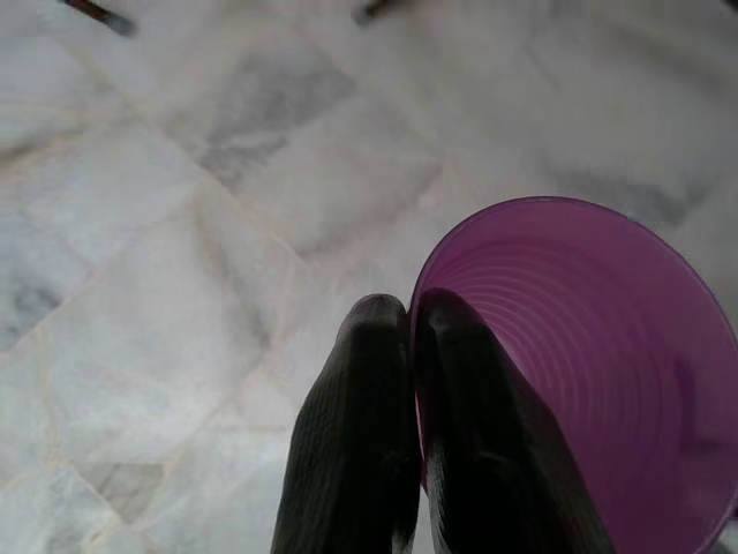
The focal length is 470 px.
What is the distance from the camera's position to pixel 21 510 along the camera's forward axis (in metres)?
0.725

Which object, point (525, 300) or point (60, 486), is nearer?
point (525, 300)

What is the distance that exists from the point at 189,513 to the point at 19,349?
1.239ft

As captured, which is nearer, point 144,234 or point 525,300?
point 525,300

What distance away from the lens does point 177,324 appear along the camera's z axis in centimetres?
72.7

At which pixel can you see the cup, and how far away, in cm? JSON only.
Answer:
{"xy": [575, 369], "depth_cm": 13.0}

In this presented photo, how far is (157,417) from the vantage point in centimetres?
71.5

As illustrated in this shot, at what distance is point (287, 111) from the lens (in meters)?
0.776

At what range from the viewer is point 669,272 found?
0.108 metres

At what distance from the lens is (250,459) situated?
0.699 m

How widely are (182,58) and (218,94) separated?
99 mm

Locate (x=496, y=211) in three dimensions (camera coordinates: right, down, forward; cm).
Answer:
(2.9, -1.5, 11.2)

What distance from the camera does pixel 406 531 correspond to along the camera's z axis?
0.062m

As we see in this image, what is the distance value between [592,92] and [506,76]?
14.9 cm

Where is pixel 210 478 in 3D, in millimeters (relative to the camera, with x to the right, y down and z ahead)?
(-240, 299, 700)

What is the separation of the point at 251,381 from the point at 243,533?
22.0 centimetres

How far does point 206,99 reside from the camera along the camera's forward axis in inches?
31.27
